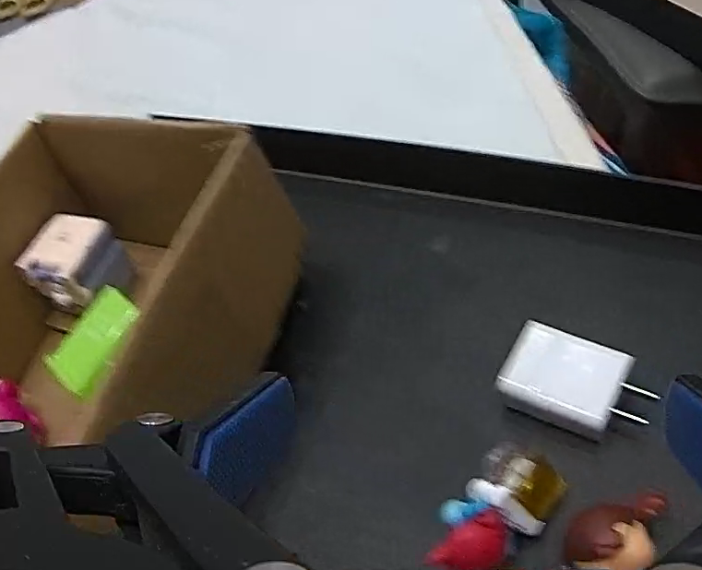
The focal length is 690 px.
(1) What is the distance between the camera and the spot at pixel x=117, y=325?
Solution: 30.8 cm.
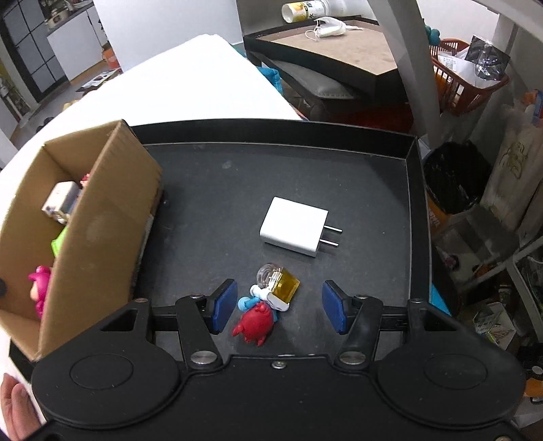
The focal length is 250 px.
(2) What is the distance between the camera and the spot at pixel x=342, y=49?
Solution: 45.0 cm.
